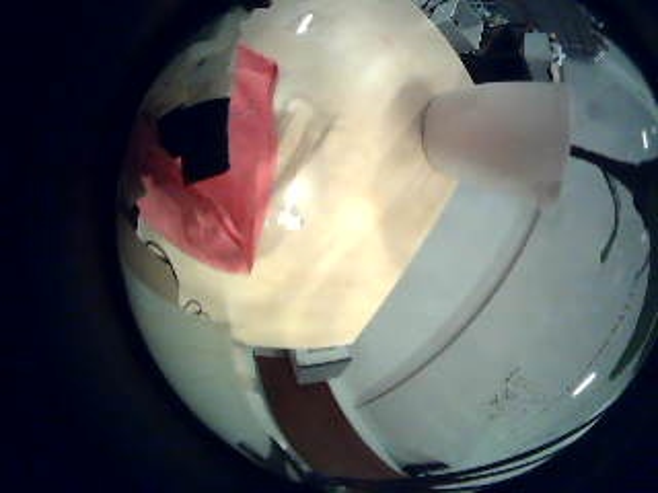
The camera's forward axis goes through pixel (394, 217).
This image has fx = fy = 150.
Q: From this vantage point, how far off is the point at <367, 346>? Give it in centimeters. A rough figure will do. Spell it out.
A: Eighty-seven centimetres
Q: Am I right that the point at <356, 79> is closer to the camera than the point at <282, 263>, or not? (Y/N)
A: Y
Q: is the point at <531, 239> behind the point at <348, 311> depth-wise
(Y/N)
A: Y
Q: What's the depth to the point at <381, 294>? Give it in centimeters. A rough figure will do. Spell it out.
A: Thirty-six centimetres
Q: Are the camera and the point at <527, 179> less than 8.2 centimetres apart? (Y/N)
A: N
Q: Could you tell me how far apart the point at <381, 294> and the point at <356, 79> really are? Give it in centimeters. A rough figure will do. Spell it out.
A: Forty-two centimetres
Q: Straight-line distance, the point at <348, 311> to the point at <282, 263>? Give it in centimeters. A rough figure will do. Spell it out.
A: Twenty centimetres
